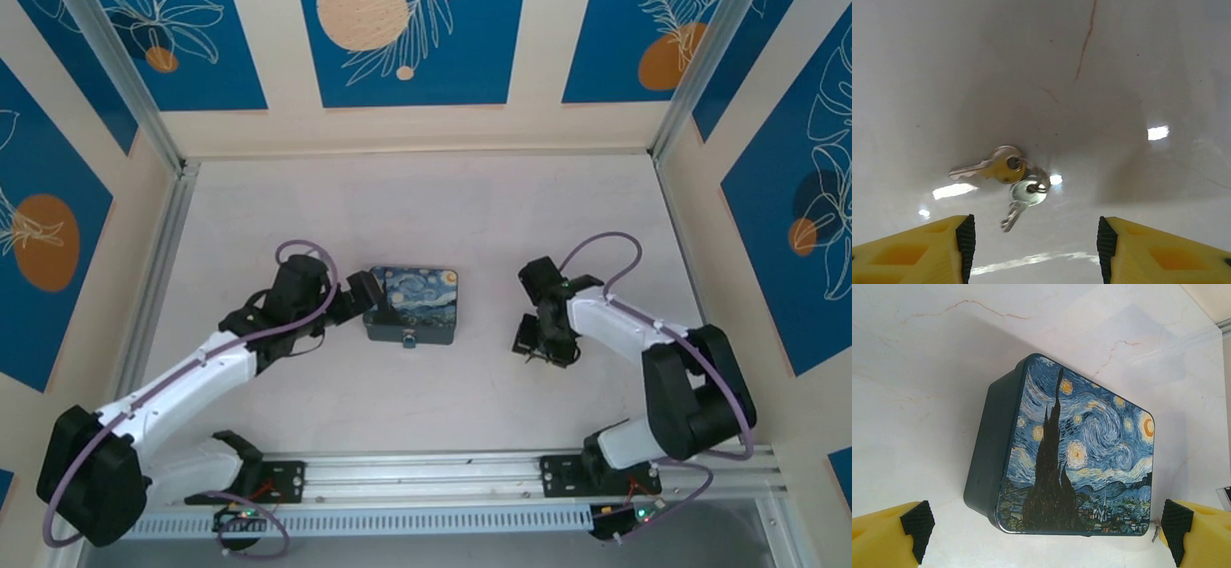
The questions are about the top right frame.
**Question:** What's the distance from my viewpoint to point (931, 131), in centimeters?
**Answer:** 9.4 cm

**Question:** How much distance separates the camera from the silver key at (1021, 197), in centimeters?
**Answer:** 10.5 cm

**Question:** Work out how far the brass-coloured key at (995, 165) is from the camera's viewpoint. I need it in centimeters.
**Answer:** 9.8 cm

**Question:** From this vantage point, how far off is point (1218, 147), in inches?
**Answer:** 3.6 in

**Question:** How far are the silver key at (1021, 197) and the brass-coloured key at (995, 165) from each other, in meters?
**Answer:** 0.017 m

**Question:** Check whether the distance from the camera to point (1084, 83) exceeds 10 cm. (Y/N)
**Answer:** N

